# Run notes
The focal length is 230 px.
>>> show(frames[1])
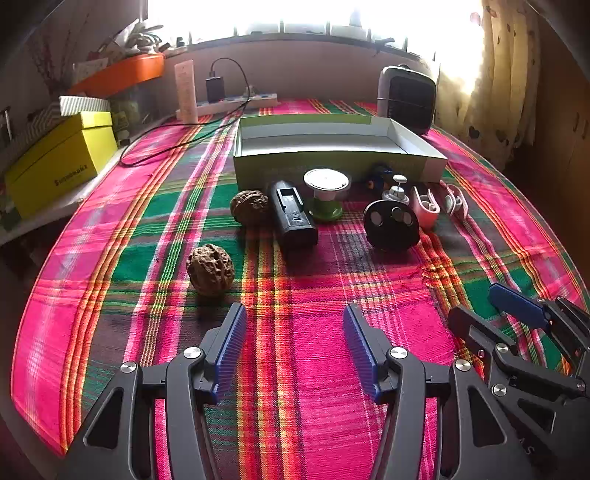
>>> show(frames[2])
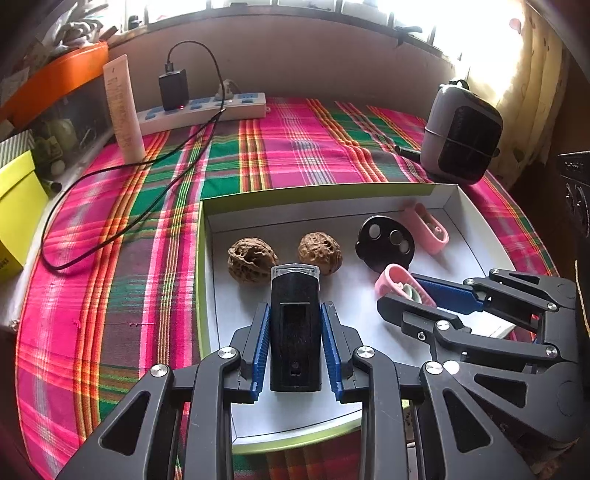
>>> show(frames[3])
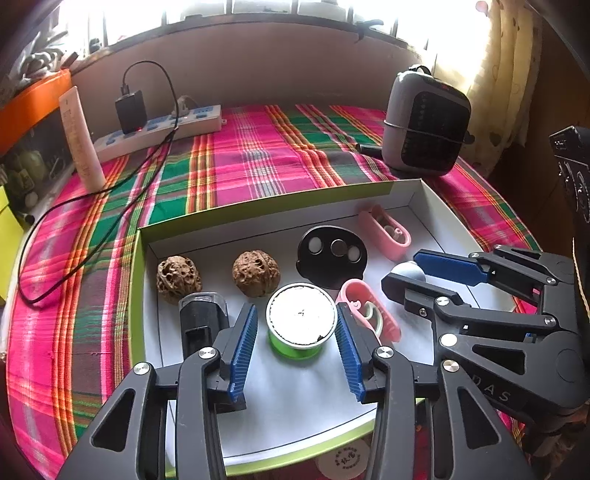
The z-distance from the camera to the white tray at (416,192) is 19 centimeters.
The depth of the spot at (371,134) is 33 centimeters.
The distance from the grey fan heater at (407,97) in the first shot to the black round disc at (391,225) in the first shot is 34 centimeters.
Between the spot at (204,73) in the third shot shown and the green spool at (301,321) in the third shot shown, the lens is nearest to the green spool at (301,321) in the third shot shown.
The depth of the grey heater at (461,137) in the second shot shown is 20 centimeters.
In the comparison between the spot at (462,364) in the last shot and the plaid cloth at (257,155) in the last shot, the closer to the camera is the spot at (462,364) in the last shot.
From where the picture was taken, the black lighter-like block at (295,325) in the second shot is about 11 centimeters away.
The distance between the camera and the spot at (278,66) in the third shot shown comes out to 37 centimeters.
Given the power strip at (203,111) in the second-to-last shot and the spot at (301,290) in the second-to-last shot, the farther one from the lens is the power strip at (203,111) in the second-to-last shot.
